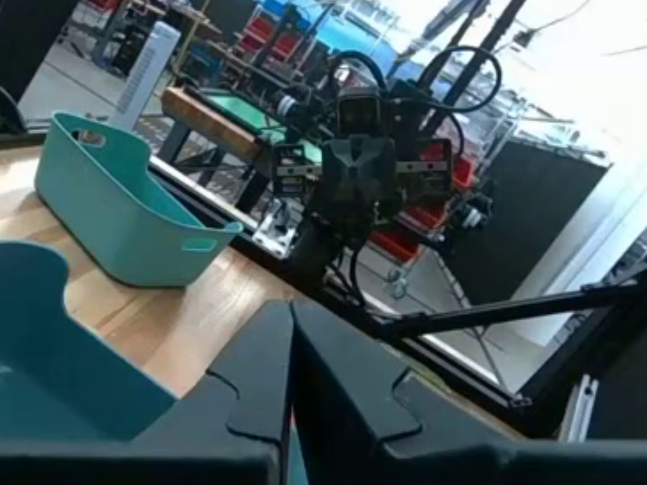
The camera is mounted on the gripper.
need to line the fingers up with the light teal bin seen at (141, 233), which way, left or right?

left

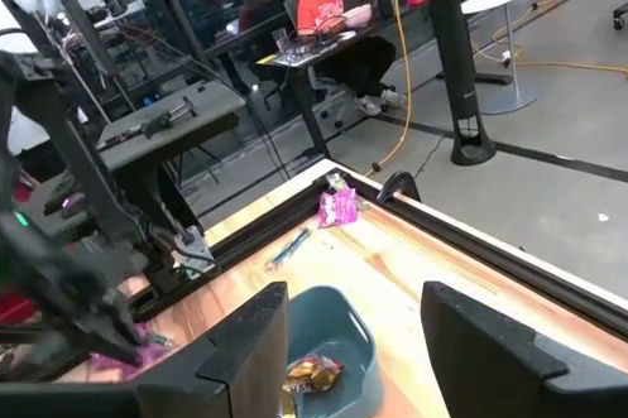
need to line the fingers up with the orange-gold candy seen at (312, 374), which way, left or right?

left

